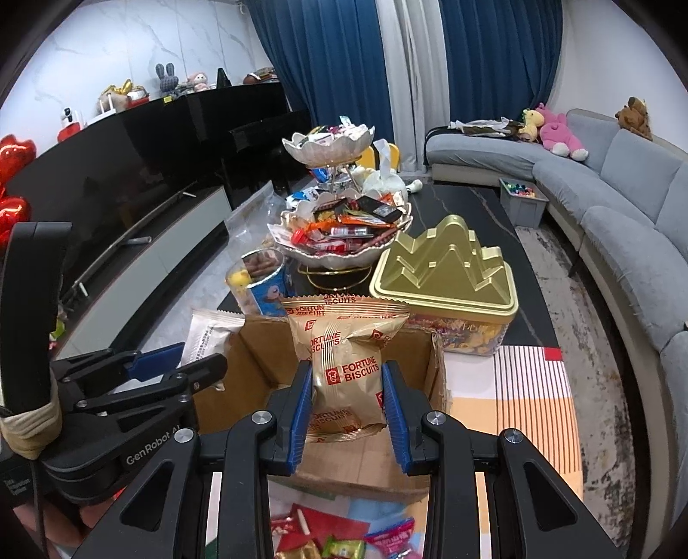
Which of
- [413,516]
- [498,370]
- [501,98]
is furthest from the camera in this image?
[501,98]

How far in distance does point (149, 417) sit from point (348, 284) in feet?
1.509

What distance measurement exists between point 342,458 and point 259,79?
275.4 cm

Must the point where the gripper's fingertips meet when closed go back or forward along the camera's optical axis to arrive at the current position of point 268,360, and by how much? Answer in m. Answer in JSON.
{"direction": "forward", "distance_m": 0.194}

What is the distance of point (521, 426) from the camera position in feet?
0.880

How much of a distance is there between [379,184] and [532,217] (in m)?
1.173

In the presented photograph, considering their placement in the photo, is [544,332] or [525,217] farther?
[525,217]

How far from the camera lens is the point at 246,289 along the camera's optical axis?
1.151ft

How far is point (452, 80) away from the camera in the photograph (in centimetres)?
162.0

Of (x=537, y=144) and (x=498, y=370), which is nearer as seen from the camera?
(x=498, y=370)

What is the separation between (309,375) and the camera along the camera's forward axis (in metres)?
0.106

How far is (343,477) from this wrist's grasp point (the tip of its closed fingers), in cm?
22.0

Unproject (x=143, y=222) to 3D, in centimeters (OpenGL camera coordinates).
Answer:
(-120.8, 43.6, -118.3)

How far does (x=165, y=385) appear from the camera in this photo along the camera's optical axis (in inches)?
4.18

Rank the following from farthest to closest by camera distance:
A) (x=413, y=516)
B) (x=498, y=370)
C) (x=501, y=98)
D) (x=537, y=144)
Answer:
(x=501, y=98)
(x=537, y=144)
(x=498, y=370)
(x=413, y=516)

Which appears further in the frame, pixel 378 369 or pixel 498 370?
pixel 498 370

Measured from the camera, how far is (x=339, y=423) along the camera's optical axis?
114 millimetres

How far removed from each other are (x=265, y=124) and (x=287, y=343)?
1875 millimetres

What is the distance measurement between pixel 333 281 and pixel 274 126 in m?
1.765

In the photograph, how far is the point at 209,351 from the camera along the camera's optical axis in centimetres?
16.4

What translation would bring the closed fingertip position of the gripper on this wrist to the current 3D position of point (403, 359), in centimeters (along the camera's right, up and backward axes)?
(5.7, -2.9, -13.7)

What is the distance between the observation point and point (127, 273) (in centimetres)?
90.7

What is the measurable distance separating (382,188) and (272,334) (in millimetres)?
535

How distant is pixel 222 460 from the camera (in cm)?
6.3

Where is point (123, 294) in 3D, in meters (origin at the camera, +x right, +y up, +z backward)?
(-1.033, 0.006, -0.898)

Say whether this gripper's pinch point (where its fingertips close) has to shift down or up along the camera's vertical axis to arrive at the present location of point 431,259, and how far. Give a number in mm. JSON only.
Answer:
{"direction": "up", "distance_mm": 83}

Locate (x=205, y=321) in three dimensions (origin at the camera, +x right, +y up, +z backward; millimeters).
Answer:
(-104, -18, -174)
